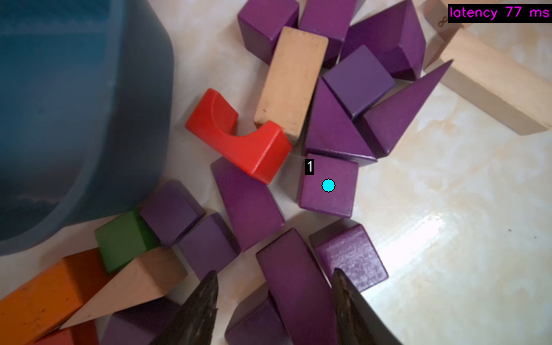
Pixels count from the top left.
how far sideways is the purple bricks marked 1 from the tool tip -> 3.1 centimeters right
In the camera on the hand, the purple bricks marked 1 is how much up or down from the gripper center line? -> 3.2 centimeters up
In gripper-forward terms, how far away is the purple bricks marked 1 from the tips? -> 2.9 centimeters
